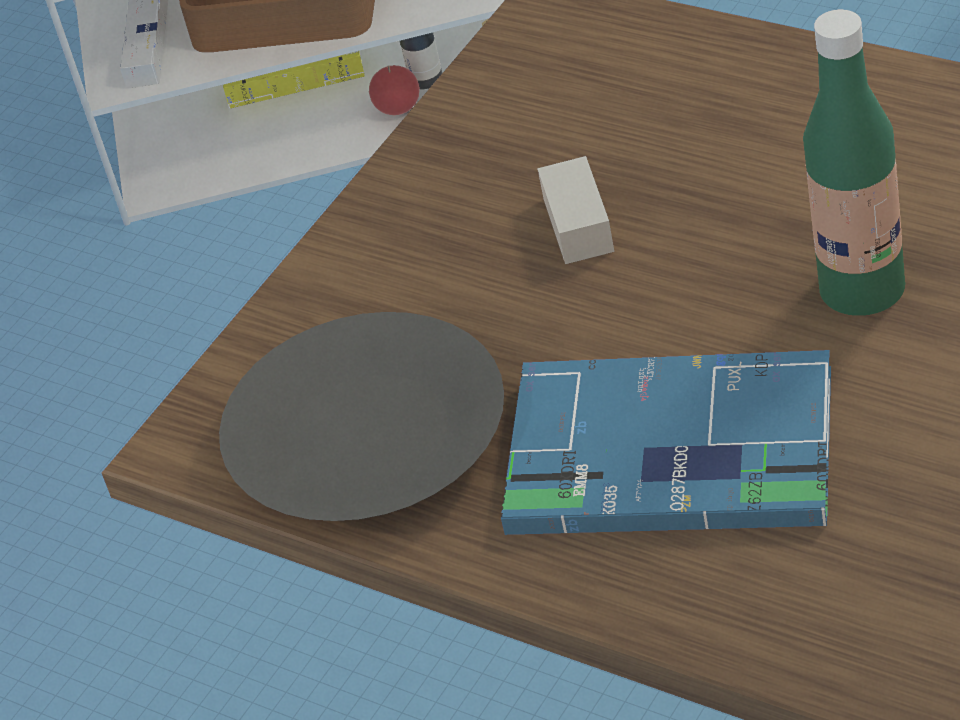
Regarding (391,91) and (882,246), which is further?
(391,91)

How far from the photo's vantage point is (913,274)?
1838 mm

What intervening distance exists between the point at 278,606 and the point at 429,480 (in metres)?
1.168

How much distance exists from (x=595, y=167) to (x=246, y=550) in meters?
1.104

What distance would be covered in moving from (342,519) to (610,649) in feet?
0.676

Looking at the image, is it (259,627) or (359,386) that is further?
(259,627)

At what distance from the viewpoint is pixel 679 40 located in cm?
207.4

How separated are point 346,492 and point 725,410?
0.262 metres

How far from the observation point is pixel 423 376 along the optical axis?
183.9 centimetres

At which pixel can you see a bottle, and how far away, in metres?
(852, 177), 1.730 metres

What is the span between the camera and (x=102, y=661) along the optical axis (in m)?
2.878

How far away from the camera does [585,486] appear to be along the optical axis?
1.723 m

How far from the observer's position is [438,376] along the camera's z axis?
6.016 feet

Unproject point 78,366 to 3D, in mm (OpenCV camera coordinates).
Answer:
(-496, 8, 3233)

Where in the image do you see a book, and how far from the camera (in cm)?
(670, 444), 173.7 cm

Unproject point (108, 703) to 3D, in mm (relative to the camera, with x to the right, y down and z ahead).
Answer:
(-402, 372, 2833)

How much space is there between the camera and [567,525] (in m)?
1.713

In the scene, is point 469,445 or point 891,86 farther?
point 891,86

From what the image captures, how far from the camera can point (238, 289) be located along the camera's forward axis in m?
3.286
